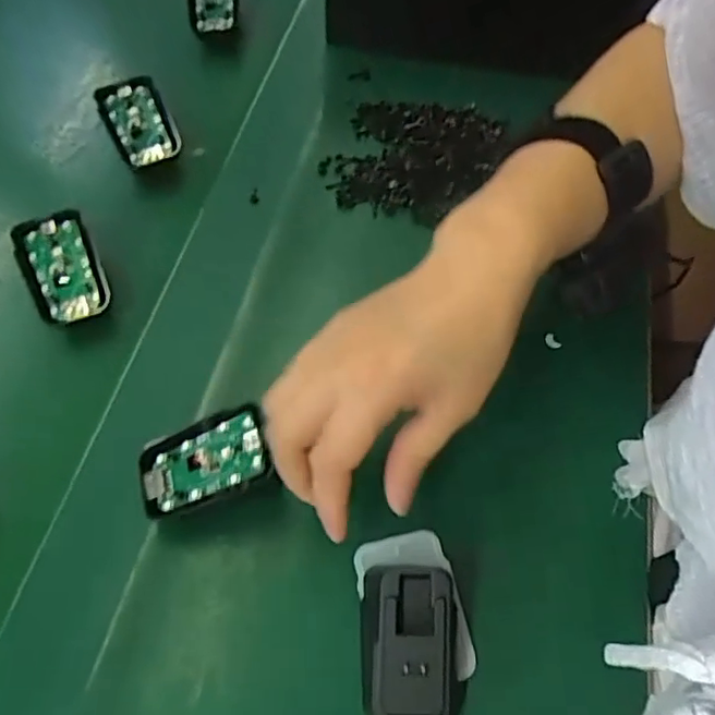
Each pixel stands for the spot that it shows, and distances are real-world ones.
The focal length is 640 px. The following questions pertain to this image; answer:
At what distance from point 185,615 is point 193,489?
63 mm

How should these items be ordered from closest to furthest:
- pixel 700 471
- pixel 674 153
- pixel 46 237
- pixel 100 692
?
pixel 700 471
pixel 100 692
pixel 674 153
pixel 46 237

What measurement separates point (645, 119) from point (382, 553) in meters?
0.26

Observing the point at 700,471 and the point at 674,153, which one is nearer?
the point at 700,471

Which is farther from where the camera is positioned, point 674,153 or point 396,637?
point 674,153

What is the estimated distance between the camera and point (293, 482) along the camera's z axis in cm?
28.6

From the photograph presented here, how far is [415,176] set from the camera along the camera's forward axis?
44.3 cm

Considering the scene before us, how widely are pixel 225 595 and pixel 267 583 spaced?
0.071ft

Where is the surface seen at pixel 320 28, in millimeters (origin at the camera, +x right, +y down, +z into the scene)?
(-31, -277, 548)

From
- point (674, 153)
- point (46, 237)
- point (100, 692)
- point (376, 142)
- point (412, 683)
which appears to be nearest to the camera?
point (412, 683)

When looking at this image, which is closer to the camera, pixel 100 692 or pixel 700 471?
pixel 700 471

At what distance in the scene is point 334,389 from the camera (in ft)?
0.88

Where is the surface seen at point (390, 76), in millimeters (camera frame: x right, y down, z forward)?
(27, -227, 525)

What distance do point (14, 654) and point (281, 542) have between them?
13.4cm

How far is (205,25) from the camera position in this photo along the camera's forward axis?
1.698 feet

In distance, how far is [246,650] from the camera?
0.31 m

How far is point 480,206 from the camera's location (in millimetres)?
292

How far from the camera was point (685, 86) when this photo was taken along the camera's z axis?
12.28 inches

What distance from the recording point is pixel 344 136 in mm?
472

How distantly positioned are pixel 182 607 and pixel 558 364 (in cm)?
25.0

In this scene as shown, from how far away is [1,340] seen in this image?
15.11 inches

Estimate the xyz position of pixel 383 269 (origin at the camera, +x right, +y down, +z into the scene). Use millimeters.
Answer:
(16, -57, 416)

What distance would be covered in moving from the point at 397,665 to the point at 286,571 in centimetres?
8.0
